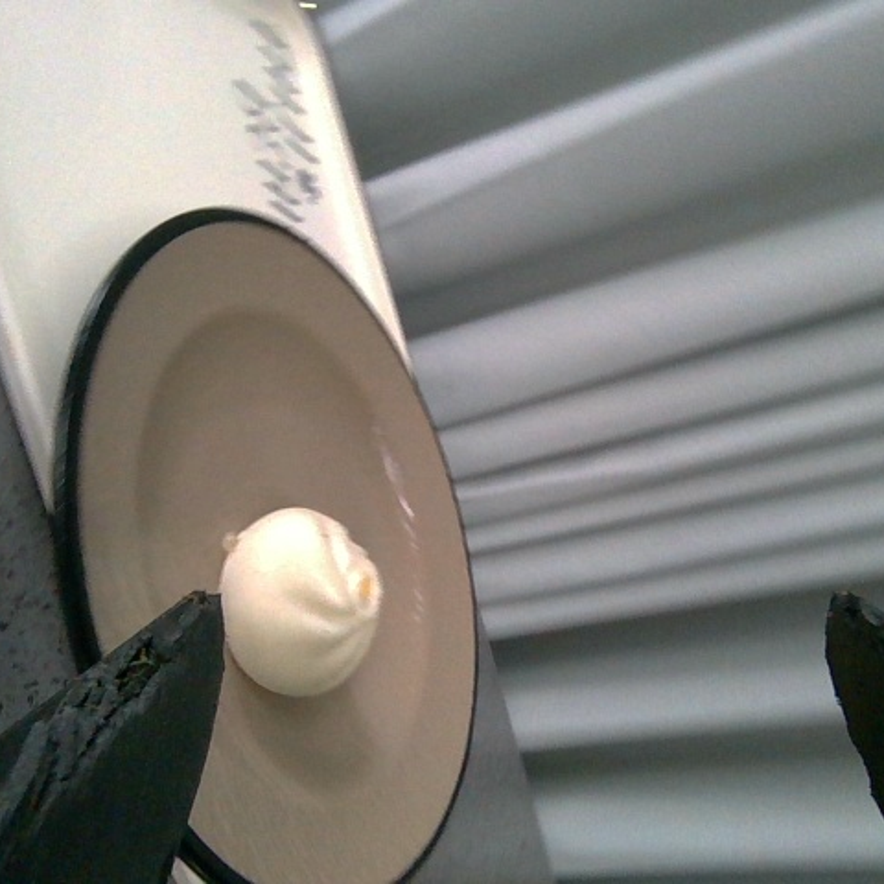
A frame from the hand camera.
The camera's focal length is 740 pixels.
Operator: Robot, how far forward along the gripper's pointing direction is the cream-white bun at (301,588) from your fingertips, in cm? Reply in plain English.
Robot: The forward offset of the cream-white bun at (301,588) from the gripper's fingertips along the tool axis is 8.8 cm.
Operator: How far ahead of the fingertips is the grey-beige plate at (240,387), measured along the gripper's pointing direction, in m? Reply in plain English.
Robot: The forward offset of the grey-beige plate at (240,387) from the gripper's fingertips along the tool axis is 0.150 m.
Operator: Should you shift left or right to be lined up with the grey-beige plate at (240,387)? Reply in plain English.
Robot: With the gripper as reference, the grey-beige plate at (240,387) sits to the left.
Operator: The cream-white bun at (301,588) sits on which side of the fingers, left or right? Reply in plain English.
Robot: Compared with the jaws, the cream-white bun at (301,588) is off to the left.
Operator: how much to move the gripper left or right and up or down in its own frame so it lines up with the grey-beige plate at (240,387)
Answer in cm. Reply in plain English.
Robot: The sideways and vertical offset from the gripper's axis to the grey-beige plate at (240,387) is 8.0 cm to the left and 3.6 cm down.
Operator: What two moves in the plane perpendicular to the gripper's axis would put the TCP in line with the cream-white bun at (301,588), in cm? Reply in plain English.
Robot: In the gripper's frame, pointing the fingers straight at the cream-white bun at (301,588) calls for a shift of 5.2 cm to the left and 7.1 cm down.
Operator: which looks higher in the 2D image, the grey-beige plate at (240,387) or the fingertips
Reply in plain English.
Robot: The grey-beige plate at (240,387) is higher in the 2D image.
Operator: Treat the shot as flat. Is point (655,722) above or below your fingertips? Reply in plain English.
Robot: Point (655,722) appears below the fingertips in the shot.
